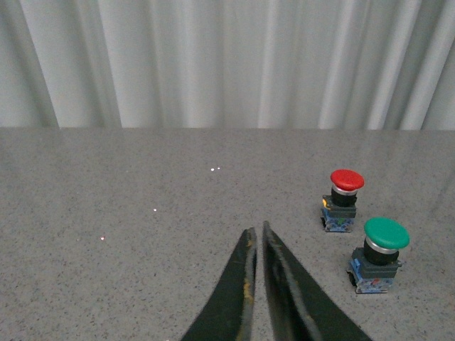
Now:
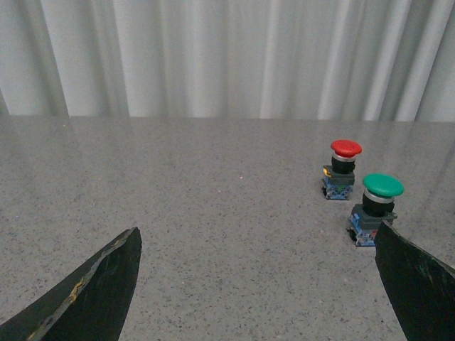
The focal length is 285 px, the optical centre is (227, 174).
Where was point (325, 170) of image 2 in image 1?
[324, 202]
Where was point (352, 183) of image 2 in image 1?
[353, 216]
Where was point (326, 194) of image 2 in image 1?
[325, 226]
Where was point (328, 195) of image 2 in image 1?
[327, 227]
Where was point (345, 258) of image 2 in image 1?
[344, 309]
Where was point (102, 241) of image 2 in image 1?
[83, 289]
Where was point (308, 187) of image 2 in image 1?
[307, 216]
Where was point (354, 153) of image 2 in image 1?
[355, 187]
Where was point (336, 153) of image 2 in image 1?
[336, 186]
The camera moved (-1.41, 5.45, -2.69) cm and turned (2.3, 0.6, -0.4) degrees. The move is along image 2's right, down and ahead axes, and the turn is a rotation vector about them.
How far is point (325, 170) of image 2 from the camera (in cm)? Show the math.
In image 1: (324, 202)
Lens distortion: small
Corrected for the turn = (324, 202) rotated by (-2.3, -0.6, 0.4) degrees = (321, 214)
Disparity in y = 214 - 170 = 44 px
Pixels from centre = 214 - 174 = 40 px
Depth = (focal length * move down - pixels from centre * move ahead) / disparity = (285 * 5.45 - 40 * (-2.69)) / 44 = (1553.25 - (-107.6)) / 44 = 1660.85 / 44 = 37.7 cm
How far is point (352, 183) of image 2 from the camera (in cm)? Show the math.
In image 1: (353, 216)
Lens distortion: small
Corrected for the turn = (353, 216) rotated by (-2.3, -0.6, 0.4) degrees = (350, 228)
Disparity in y = 228 - 183 = 45 px
Pixels from centre = 228 - 174 = 54 px
Depth = (focal length * move down - pixels from centre * move ahead) / disparity = (285 * 5.45 - 54 * (-2.69)) / 45 = (1553.25 - (-145.26)) / 45 = 1698.51 / 45 = 37.7 cm
